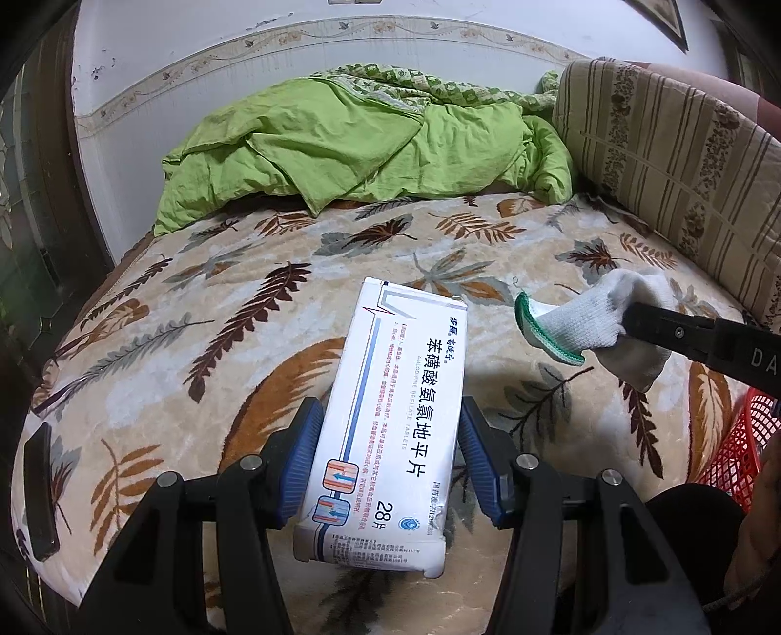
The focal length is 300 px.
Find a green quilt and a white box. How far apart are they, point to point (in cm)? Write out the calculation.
Green quilt: at (370, 133), depth ≈ 55.1 cm
White box: at (375, 499), depth ≈ 8.8 cm
Offset in the image plane ≈ 47.2 cm
Depth offset = 55.1 - 8.8 = 46.3 cm
Total distance = sqrt(offset in the image plane^2 + depth offset^2) = sqrt(47.2^2 + 46.3^2) = 66.1 cm
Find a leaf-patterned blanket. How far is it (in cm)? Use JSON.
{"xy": [201, 353], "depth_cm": 25.5}
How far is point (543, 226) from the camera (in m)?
0.460
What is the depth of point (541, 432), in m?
0.175
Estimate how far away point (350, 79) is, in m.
0.568
